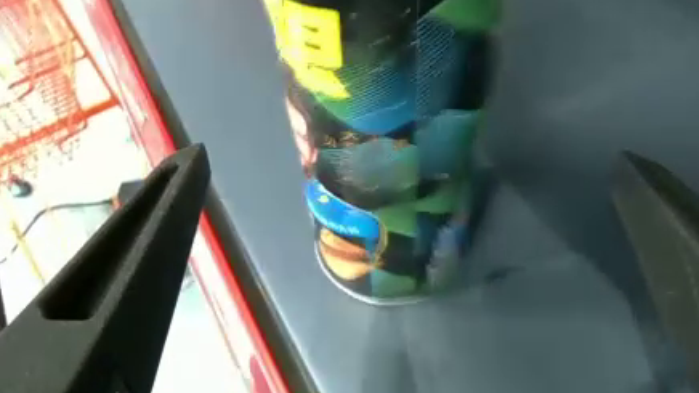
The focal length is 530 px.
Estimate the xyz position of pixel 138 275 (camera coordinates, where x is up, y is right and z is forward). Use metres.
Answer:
(-0.013, -0.035, 0.088)

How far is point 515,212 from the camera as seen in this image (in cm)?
24.8

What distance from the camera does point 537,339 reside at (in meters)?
0.212

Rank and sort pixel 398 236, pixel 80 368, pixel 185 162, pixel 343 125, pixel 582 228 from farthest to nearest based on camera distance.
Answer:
pixel 582 228 > pixel 398 236 > pixel 343 125 > pixel 185 162 > pixel 80 368

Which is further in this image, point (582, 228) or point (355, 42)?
point (582, 228)

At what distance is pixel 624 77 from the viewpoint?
11.51 inches

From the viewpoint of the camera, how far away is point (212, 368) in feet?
3.634

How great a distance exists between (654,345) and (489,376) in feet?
0.225

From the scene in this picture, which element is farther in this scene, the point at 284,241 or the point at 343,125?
the point at 284,241

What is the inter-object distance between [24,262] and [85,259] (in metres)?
1.434

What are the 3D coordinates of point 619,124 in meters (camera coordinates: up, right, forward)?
(0.039, 0.146, 0.273)

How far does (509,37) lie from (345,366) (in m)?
0.224

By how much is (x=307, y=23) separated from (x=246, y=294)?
0.153 meters

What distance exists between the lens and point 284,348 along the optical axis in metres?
0.223

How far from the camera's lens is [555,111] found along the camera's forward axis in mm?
282

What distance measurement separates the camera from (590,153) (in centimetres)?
26.4

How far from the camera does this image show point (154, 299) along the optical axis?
9.4cm
